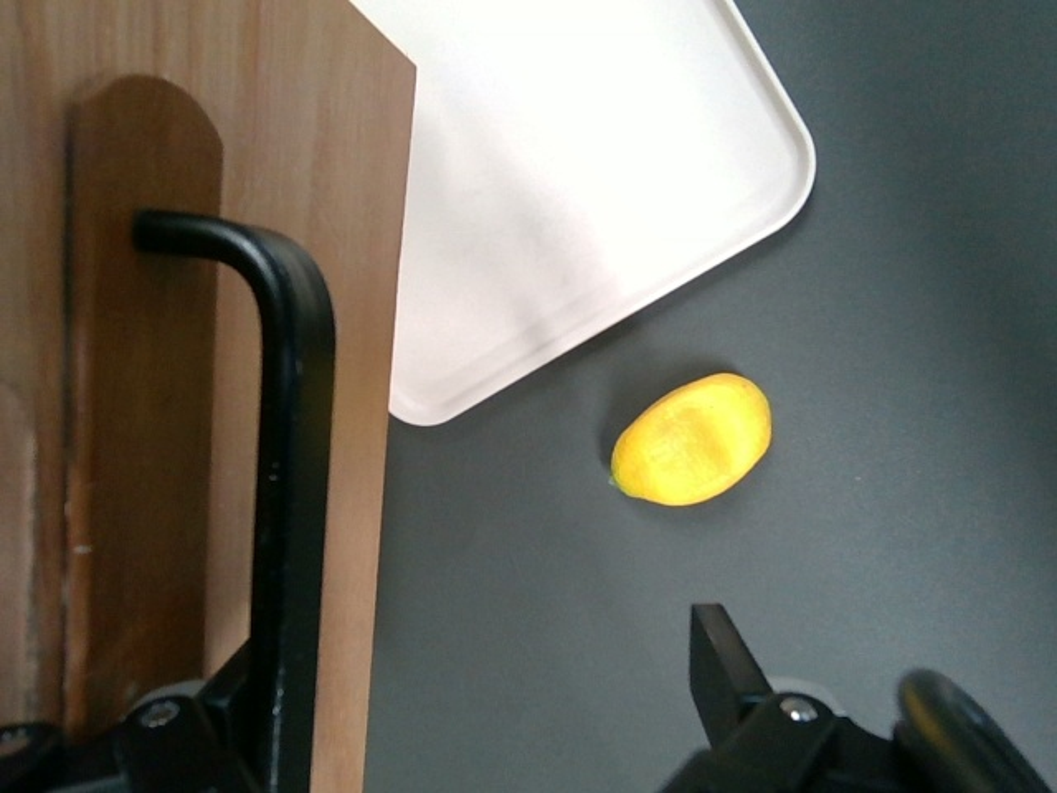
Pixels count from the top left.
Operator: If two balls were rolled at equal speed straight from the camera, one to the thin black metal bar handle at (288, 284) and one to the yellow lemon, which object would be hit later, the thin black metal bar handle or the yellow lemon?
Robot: The yellow lemon.
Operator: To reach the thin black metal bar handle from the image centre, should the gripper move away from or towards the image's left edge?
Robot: Towards.
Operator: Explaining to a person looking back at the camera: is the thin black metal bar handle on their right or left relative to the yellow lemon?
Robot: Right.
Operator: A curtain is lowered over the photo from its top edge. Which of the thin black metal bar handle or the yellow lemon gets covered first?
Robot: The thin black metal bar handle.
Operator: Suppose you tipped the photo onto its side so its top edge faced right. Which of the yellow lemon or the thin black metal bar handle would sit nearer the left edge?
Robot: The yellow lemon.
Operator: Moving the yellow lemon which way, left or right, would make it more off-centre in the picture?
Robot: Right.
